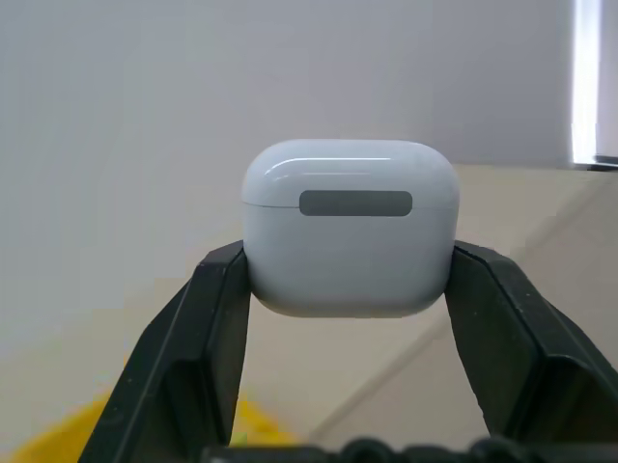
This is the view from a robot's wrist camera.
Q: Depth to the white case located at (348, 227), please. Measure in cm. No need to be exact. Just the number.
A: 8
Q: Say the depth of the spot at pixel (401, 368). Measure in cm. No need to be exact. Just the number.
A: 31
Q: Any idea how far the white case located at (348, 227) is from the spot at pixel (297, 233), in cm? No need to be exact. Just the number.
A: 1
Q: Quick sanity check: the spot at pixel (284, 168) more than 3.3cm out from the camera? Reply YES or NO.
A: YES
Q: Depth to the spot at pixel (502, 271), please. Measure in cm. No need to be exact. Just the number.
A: 7
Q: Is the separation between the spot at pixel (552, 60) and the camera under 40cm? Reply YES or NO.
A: NO
